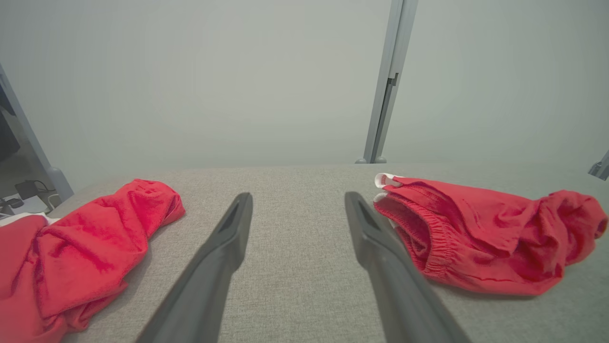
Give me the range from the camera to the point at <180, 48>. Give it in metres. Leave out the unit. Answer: 0.560
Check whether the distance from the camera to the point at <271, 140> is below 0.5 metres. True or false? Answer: False.
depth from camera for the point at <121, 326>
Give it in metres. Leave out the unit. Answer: 0.185
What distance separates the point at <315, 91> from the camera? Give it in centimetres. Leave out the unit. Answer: 65.2
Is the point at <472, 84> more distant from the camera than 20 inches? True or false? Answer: True.
